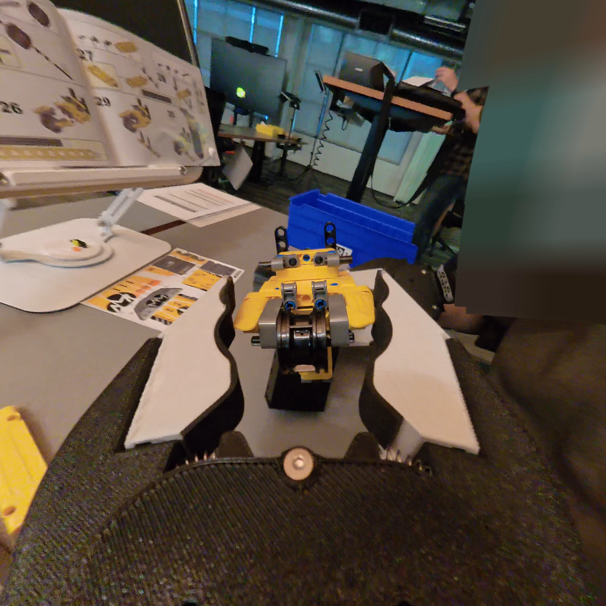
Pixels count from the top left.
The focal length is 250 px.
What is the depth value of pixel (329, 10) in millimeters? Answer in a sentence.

The range from the camera to pixel (329, 10) is 4678 millimeters.

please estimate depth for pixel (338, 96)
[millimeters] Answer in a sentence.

Along the camera's viewing axis, pixel (338, 96) is 1581 millimeters out.

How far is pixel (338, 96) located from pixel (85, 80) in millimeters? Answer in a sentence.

The 3D distance between pixel (338, 96) and pixel (85, 80) comes to 1762 millimeters.

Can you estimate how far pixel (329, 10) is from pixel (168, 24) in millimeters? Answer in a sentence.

The segment joining pixel (168, 24) and pixel (329, 10) has a length of 6680 millimeters.

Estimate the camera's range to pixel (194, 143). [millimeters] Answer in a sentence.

Pixel (194, 143) sits 373 millimeters from the camera.

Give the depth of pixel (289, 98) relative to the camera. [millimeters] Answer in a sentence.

The estimated depth of pixel (289, 98) from the camera is 3494 millimeters.

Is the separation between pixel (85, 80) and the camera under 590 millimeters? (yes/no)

yes

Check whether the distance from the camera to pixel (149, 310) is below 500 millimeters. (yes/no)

yes

